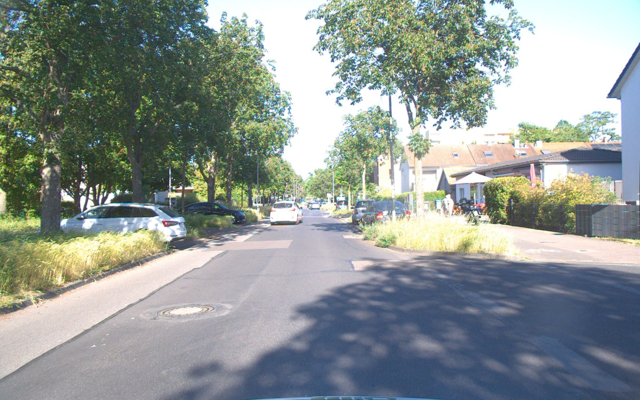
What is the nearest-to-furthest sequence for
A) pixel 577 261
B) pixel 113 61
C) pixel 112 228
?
1. pixel 577 261
2. pixel 112 228
3. pixel 113 61

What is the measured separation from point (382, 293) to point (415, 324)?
213 centimetres

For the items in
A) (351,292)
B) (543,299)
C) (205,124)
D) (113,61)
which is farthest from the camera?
(205,124)

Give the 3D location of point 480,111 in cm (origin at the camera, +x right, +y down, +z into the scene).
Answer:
(493, -259, 1710)

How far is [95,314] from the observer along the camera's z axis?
746 centimetres

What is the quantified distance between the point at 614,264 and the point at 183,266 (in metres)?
9.89

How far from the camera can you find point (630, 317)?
667 cm

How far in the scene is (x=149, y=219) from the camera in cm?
1760

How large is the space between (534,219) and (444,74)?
29.2 feet

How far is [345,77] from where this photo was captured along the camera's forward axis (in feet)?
64.2

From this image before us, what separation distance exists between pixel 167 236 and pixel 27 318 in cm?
940

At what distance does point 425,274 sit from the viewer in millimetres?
10635

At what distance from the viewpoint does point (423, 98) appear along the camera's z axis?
18848 mm

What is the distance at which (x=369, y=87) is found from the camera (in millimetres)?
20024

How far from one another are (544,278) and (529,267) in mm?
1694

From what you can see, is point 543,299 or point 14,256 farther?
point 14,256

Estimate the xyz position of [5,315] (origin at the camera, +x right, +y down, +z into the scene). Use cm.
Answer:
(-460, 163, 775)

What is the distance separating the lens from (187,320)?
6.86 meters

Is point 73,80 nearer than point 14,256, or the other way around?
point 14,256

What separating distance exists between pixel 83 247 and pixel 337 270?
528cm

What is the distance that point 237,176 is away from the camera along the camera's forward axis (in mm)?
56280

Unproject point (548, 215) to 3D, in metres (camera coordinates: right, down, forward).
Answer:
(9.13, 0.74, 22.04)

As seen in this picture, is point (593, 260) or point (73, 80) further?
point (73, 80)
